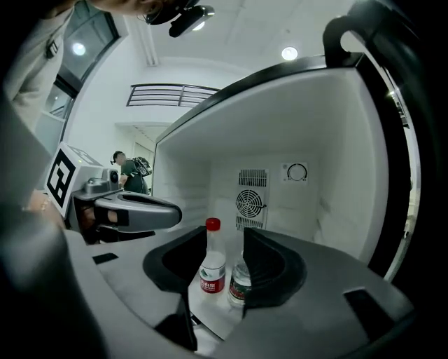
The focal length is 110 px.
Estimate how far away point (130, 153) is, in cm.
281.0
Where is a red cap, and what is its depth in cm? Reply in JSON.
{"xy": [212, 224], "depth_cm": 20.1}
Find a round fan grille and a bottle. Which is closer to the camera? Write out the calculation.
Round fan grille: pixel (249, 205), depth ≈ 27.9 cm
Bottle: pixel (212, 269), depth ≈ 18.1 cm
Compare the depths: 18.1 < 27.9
Closer: bottle
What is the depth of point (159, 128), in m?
2.945
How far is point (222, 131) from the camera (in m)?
0.159
